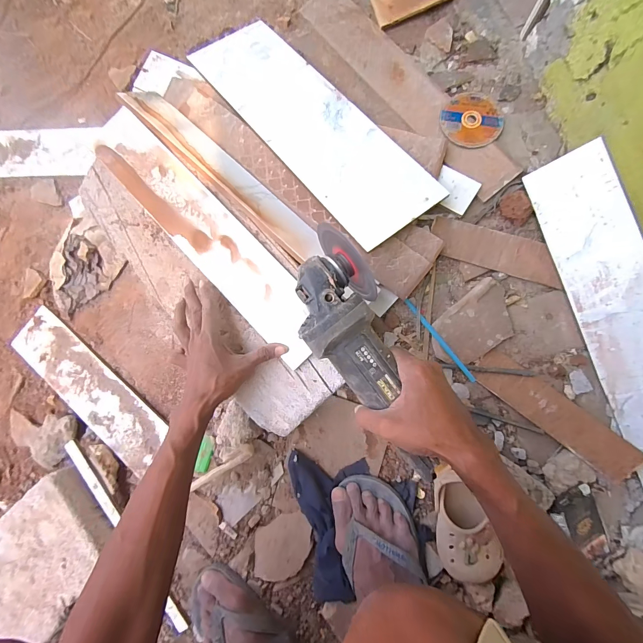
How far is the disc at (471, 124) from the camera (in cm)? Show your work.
Endpoints: (439, 120), (504, 120)
Physical size ~ 10.7 cm
Apparent size = 504 - 439 = 65 px
Focal length ~ 330 px
Depth = focal length * physical size / apparent size = 330 * 10.7 / 65 = 54.3 cm
